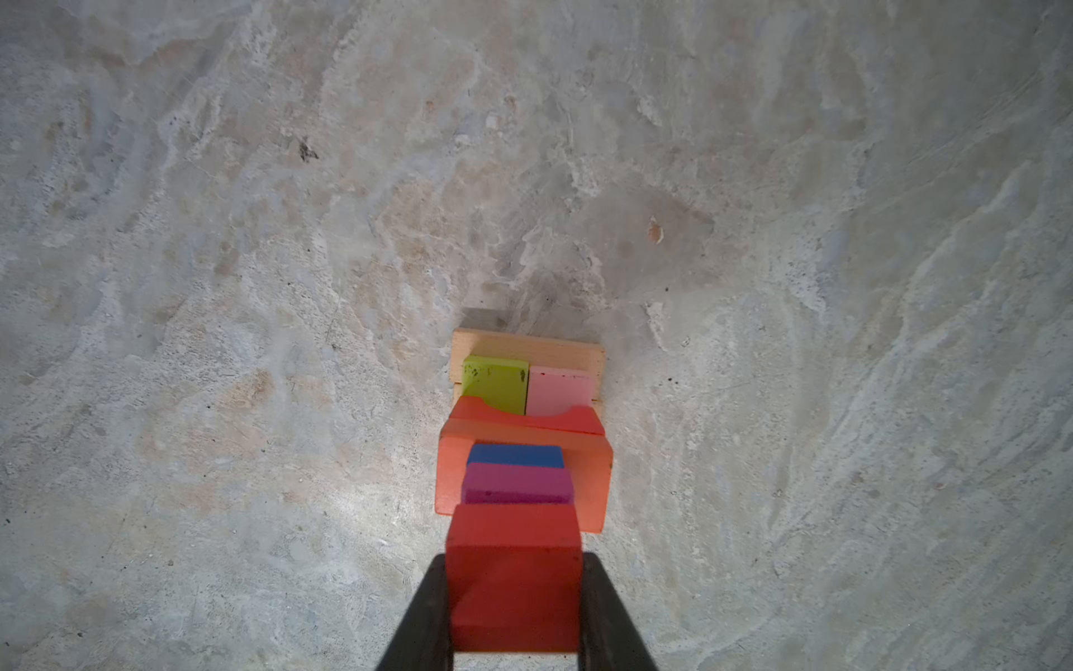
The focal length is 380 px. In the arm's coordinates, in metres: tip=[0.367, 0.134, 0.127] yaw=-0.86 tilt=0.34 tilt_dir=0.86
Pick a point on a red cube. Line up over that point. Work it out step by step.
Red cube: pixel (513, 580)
Where the gripper would land: (512, 578)
Offset right in the picture ≈ 0.001 m
Offset up in the picture ≈ 0.007 m
Picture right, in the arm's axes = (cos(yaw), sin(yaw)) = (cos(-0.86), sin(-0.86)) = (0.652, -0.758)
Picture up, in the arm's axes = (-sin(yaw), cos(yaw)) = (0.758, 0.652)
Move = offset right × picture right + offset up × picture up = 0.001 × (0.652, -0.758) + 0.007 × (0.758, 0.652) = (0.006, 0.004) m
Goal = tip + move = (0.367, 0.134) + (0.006, 0.004) = (0.373, 0.138) m
Distance to move = √(0.006² + 0.004²) = 0.007 m
Lined up before moving (within 0.02 m)? 0.007 < 0.02, so yes
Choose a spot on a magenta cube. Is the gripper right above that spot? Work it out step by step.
Magenta cube: pixel (517, 485)
Where the gripper would land: (512, 578)
Offset right in the picture ≈ 0.000 m
Offset up in the picture ≈ 0.016 m
Picture right, in the arm's axes = (cos(yaw), sin(yaw)) = (cos(-0.86), sin(-0.86)) = (0.652, -0.758)
Picture up, in the arm's axes = (-sin(yaw), cos(yaw)) = (0.758, 0.652)
Move = offset right × picture right + offset up × picture up = 0.000 × (0.652, -0.758) + 0.016 × (0.758, 0.652) = (0.012, 0.010) m
Goal = tip + move = (0.367, 0.134) + (0.012, 0.010) = (0.379, 0.144) m
Distance to move = √(0.012² + 0.010²) = 0.016 m
Lined up (within 0.02 m)? 0.016 < 0.02, so yes
